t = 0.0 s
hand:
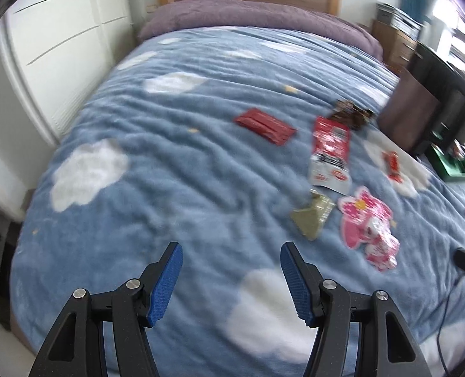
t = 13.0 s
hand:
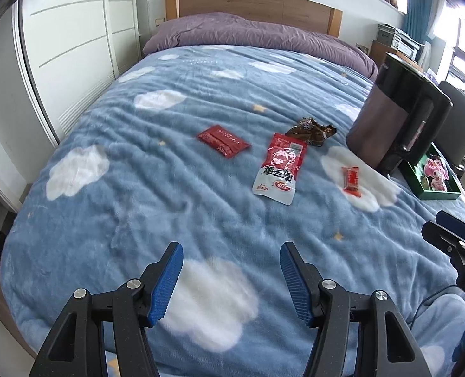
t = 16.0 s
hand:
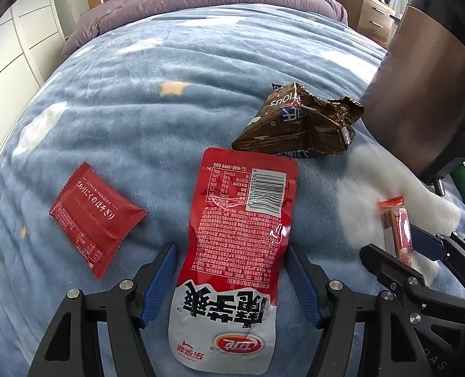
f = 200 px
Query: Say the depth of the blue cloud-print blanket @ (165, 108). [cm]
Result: It's roughly 15.9 centimeters from the lens.
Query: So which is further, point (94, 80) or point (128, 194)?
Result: Point (94, 80) is farther.
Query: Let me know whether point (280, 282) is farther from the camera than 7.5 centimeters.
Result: Yes.
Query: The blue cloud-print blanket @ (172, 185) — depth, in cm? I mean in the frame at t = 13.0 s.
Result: The camera is 27.4 centimeters from the blue cloud-print blanket @ (172, 185).
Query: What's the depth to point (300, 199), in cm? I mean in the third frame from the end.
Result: Point (300, 199) sits about 22.4 centimeters away.
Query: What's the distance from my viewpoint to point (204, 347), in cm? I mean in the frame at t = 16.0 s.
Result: 7.6 centimeters.
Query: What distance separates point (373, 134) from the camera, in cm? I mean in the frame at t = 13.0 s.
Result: It's roughly 29.6 centimeters from the lens.
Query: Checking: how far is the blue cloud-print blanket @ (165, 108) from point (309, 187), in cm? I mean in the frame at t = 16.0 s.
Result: Best guess: 13.8 centimeters.
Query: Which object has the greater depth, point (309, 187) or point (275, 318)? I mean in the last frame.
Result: Farther: point (309, 187)
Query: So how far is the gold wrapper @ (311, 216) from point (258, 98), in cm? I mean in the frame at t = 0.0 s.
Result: It's about 23.6 centimeters.
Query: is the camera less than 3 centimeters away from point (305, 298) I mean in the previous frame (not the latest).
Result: No.
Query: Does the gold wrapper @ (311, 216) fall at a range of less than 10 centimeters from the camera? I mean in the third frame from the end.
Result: No.
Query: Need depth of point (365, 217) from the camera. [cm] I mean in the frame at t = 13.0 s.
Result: It's roughly 25.3 centimeters from the lens.
